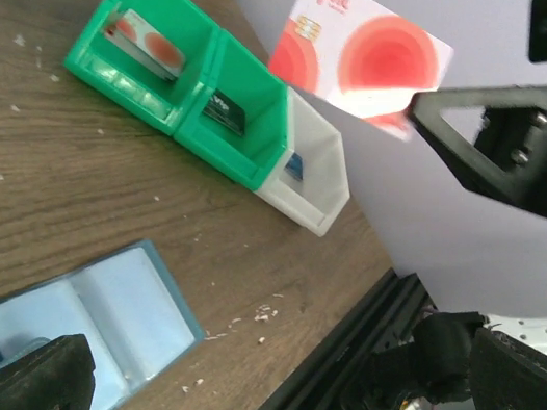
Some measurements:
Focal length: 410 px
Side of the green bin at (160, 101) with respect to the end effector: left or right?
Left, as far as I can tell.
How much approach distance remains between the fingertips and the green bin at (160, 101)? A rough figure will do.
I'd say 359 mm.
